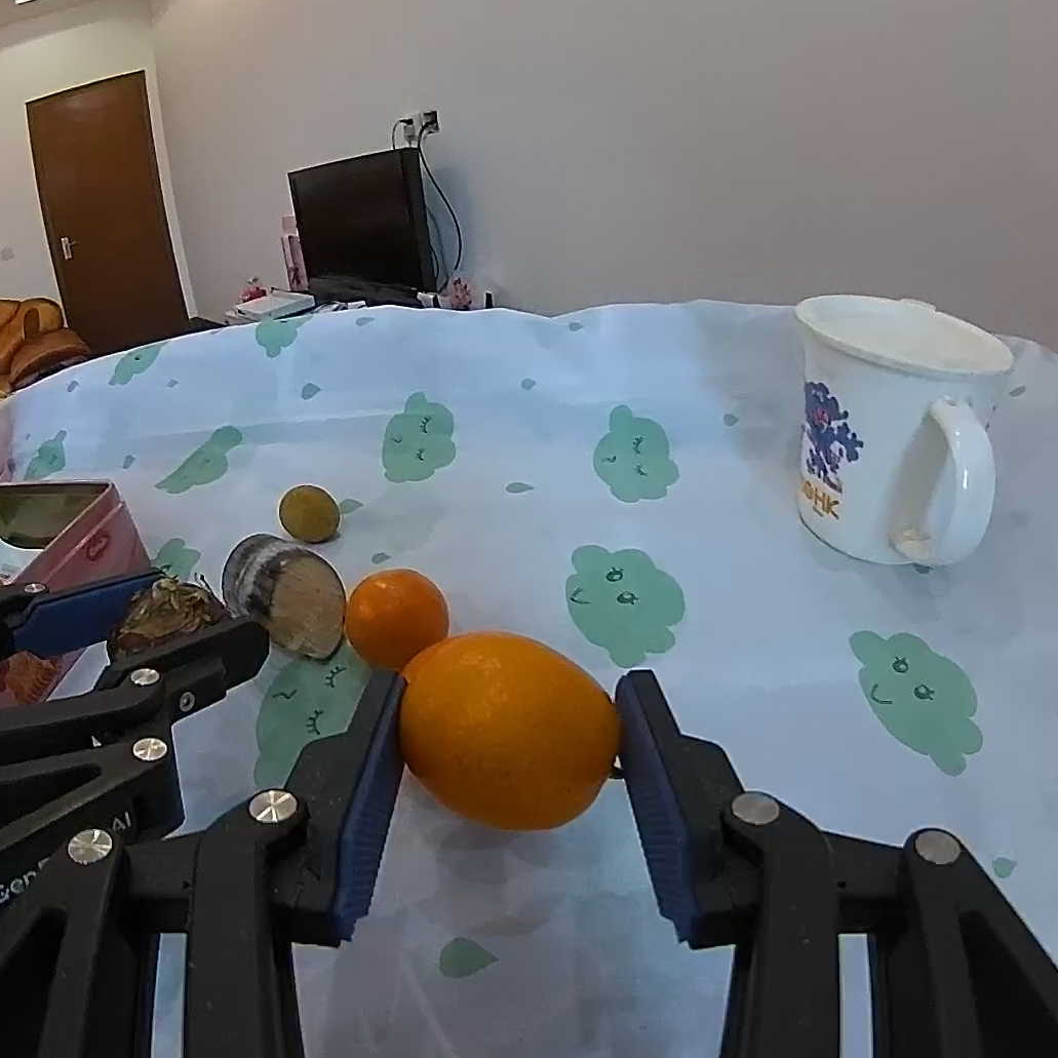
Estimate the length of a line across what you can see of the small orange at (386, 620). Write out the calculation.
True size ≈ 3.5 cm
Opposite edges: (353, 645), (436, 584)
Size in pixels = sqrt((436 - 353)^2 + (645 - 584)^2) = 103 px
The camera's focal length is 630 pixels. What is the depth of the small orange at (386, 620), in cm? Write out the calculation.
Distance = focal length * true size / size in pixels = 630 * 3.5 / 103 = 21.4 cm
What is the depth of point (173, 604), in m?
0.158
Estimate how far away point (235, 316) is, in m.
2.210
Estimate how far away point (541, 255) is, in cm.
152.0
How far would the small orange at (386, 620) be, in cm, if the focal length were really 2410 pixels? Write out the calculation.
Distance = focal length * true size / size in pixels = 2410 * 3.5 / 103 = 81.9 cm
